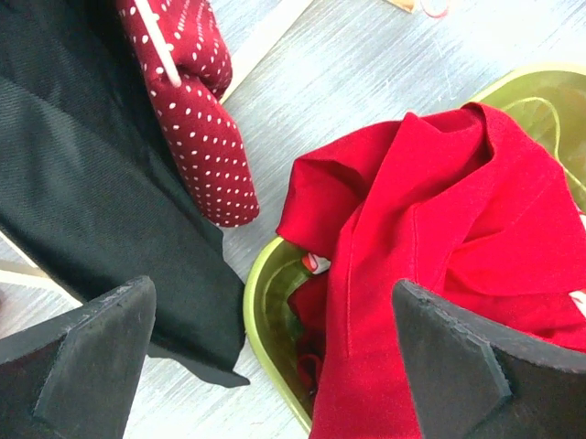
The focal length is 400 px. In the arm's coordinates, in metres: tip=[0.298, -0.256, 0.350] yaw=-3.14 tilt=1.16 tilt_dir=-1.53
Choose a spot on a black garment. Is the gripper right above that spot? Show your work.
Black garment: pixel (21, 109)
Where the gripper would land: (297, 311)
Gap right in the image ≈ -0.082 m
Gap up in the image ≈ 0.049 m
Image right, in the arm's axes = (cos(yaw), sin(yaw)) = (cos(-3.14), sin(-3.14)) = (-1.000, -0.002)
Image up, in the arm's axes = (-sin(yaw), cos(yaw)) = (0.002, -1.000)
Move = gap right × image right + gap up × image up = -0.082 × (-1.000, -0.002) + 0.049 × (0.002, -1.000) = (0.082, -0.049) m
Goal = tip + move = (0.298, -0.256) + (0.082, -0.049) = (0.380, -0.305) m
Length of the move = √(0.082² + (-0.049)²) = 0.096 m
Lined up (within 0.02 m)? 0.096 ≥ 0.02, so no
